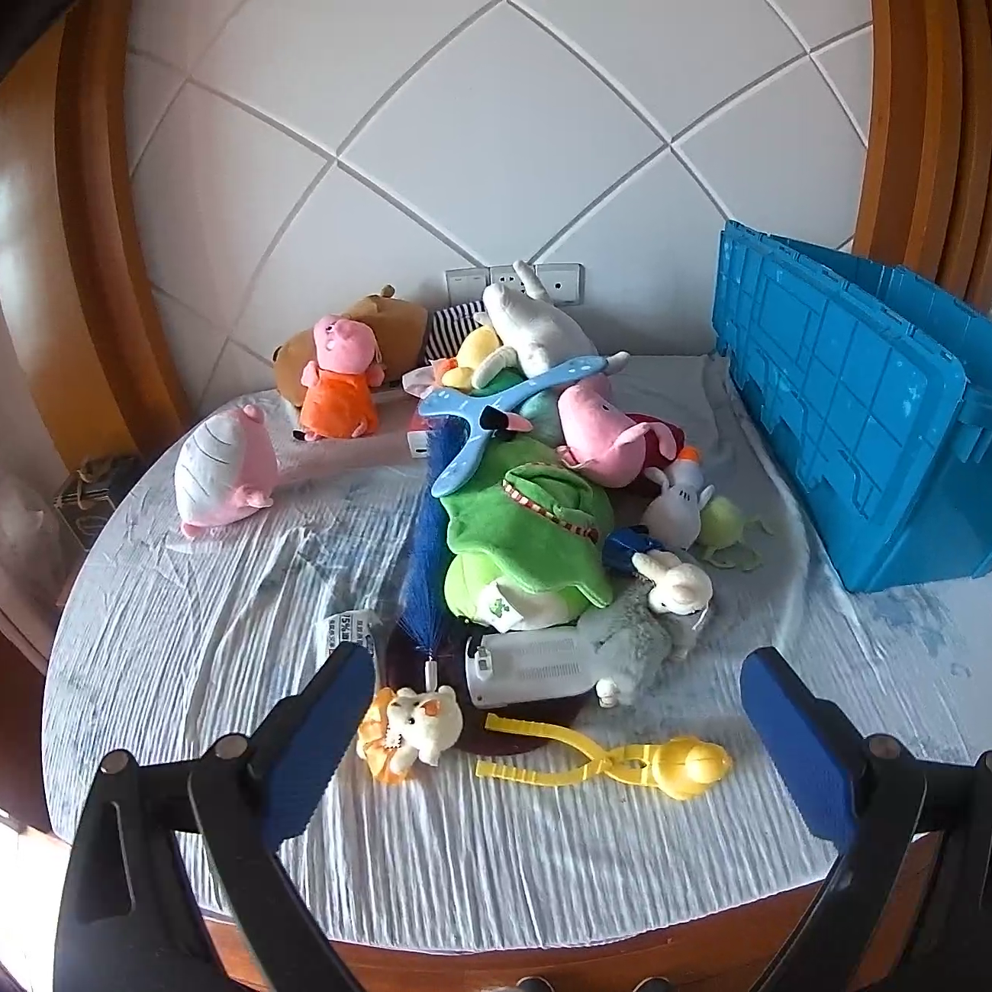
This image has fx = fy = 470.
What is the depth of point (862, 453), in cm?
37.4
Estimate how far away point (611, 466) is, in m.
0.478
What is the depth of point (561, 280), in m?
0.812
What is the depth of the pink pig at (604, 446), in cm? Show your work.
Real size ≈ 8.1 cm
Opposite edges: (587, 477), (624, 413)
Size in the image = √((624 − 587)² + (477 − 413)²) = 74 px
Distance = focal length × real size / size in the image = 470 × 8.1 / 74 = 51.4 cm
